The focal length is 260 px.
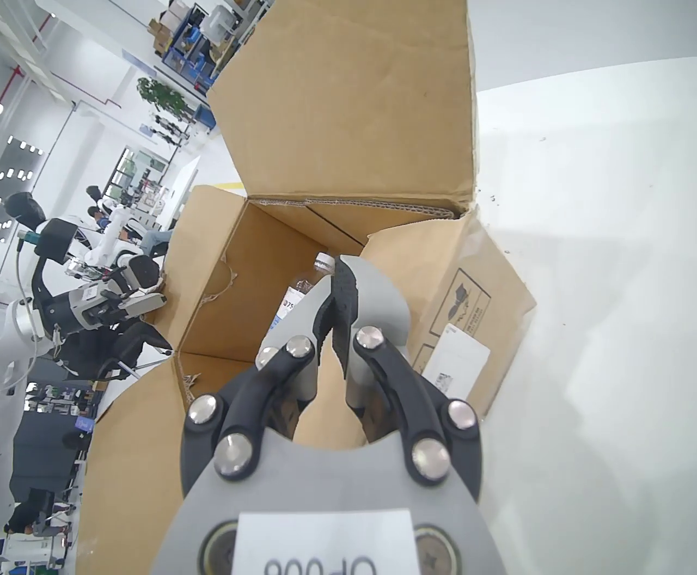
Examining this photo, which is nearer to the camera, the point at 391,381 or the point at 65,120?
the point at 391,381

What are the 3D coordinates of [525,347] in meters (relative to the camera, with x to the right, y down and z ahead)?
(0.147, 0.055, 0.199)

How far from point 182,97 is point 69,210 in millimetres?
3182

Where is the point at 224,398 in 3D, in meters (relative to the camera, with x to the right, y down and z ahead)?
(-0.032, 0.033, 0.071)

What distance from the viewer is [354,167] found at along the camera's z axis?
0.520 ft

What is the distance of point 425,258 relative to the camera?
13.7 cm

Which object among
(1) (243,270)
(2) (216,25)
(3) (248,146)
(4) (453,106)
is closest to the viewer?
(4) (453,106)

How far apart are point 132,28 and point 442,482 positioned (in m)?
6.51

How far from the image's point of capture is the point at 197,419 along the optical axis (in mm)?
64

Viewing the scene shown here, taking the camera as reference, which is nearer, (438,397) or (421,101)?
(438,397)

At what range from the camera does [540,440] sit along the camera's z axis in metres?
0.17

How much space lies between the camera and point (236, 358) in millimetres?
371

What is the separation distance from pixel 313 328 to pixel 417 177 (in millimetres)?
92

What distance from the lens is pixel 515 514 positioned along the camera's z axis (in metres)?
0.16

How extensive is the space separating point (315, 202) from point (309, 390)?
15.7cm

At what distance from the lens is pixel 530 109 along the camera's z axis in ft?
0.87

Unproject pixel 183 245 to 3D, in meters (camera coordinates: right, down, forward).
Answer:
(-0.231, -0.048, 0.382)

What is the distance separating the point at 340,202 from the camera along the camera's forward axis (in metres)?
0.19

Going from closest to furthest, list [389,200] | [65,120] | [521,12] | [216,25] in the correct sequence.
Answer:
[389,200] < [521,12] < [216,25] < [65,120]

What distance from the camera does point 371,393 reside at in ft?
0.27

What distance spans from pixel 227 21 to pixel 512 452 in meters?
5.64

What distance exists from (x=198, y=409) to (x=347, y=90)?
15.3 cm
